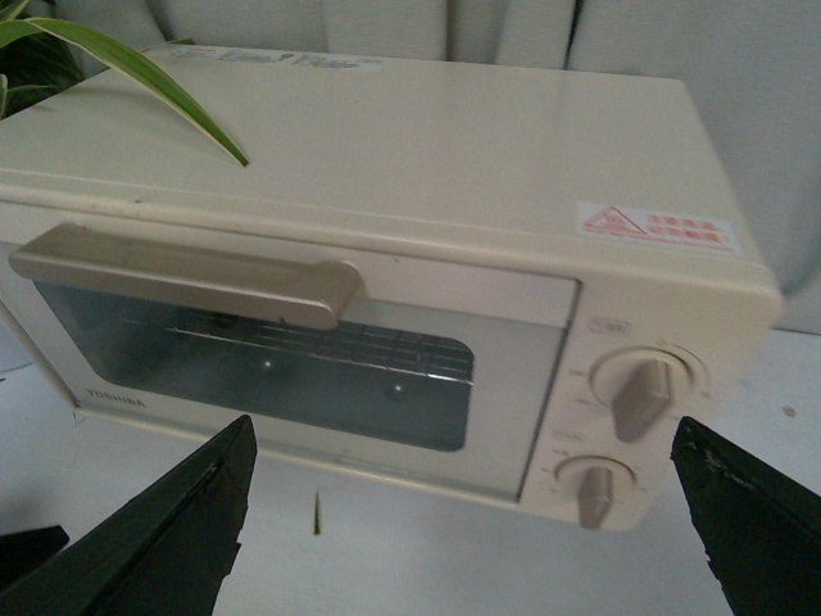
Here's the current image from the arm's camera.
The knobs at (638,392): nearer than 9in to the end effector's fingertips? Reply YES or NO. YES
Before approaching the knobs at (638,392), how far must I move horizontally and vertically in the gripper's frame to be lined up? right: 3.0in, down: 2.0in
